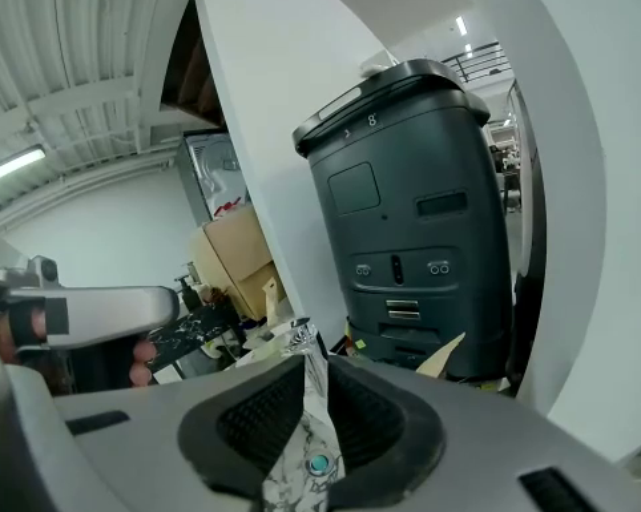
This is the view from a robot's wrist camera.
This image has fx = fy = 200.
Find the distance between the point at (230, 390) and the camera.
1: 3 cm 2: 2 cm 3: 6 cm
3: 6 cm
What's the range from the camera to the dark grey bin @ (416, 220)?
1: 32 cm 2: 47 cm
2: 47 cm
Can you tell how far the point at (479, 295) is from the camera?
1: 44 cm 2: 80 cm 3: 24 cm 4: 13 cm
1: 44 cm
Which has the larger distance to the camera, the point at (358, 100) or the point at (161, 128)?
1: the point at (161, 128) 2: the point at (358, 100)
1: the point at (161, 128)
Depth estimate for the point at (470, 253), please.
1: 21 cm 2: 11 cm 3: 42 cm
3: 42 cm
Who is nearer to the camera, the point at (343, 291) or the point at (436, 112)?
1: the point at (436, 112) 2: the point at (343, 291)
1: the point at (436, 112)
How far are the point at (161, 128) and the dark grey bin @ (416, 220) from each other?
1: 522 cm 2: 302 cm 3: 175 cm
2: 302 cm
